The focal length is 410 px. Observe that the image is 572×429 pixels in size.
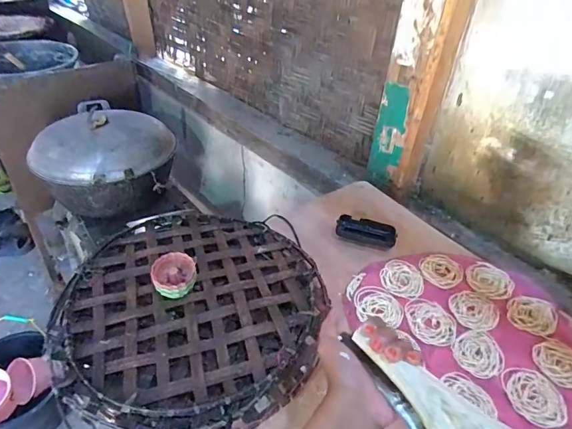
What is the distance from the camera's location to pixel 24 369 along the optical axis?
1271mm

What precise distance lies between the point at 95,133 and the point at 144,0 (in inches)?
30.91

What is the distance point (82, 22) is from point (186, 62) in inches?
45.64

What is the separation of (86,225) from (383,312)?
3.296 ft

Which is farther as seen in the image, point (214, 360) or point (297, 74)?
point (297, 74)

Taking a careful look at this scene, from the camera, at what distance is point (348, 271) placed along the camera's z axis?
70.5cm

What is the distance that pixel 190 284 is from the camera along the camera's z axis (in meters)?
0.580

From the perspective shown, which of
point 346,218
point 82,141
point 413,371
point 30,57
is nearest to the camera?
point 413,371

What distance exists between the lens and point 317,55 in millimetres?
1139

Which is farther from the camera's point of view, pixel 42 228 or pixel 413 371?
pixel 42 228

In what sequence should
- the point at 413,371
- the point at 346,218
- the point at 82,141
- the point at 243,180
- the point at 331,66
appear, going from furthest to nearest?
1. the point at 243,180
2. the point at 82,141
3. the point at 331,66
4. the point at 346,218
5. the point at 413,371

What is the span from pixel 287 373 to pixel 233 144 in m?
0.985

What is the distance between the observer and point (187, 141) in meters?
1.656

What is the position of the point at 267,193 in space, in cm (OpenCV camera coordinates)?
(-6.2, -6.9, 133.7)

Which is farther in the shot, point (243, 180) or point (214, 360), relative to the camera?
point (243, 180)

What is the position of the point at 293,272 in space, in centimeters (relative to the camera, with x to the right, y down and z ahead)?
(1.1, 9.4, 65.6)

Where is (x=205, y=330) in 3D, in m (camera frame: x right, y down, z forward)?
(-0.112, 0.161, 0.561)

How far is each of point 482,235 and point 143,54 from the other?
1.586 m

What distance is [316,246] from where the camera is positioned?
755 mm

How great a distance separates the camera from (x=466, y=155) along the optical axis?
34.31 inches

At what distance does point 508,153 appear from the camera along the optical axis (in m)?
0.808

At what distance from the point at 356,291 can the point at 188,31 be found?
135.1 cm

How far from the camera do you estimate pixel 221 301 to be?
1.963 ft
